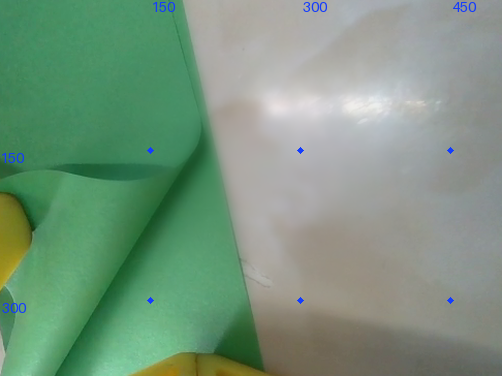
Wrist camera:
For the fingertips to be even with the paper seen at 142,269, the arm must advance 11 millimeters.
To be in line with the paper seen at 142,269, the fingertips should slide 12 millimeters to the left.
